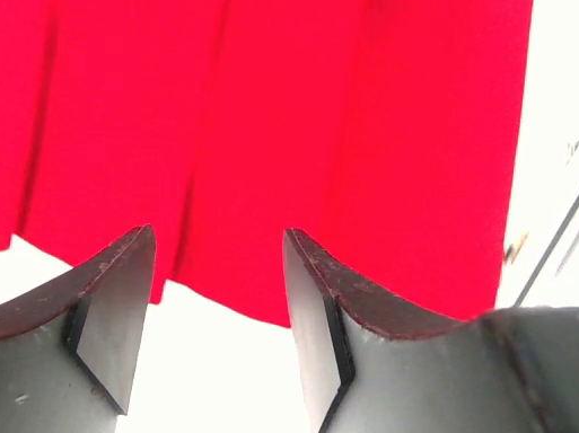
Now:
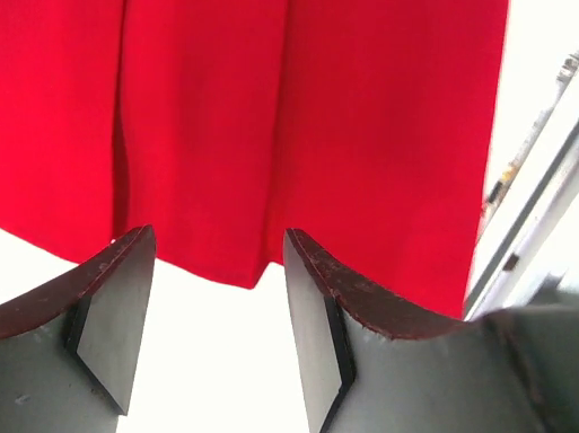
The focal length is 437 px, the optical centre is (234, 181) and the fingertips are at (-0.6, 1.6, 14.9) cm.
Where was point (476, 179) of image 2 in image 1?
[498, 225]
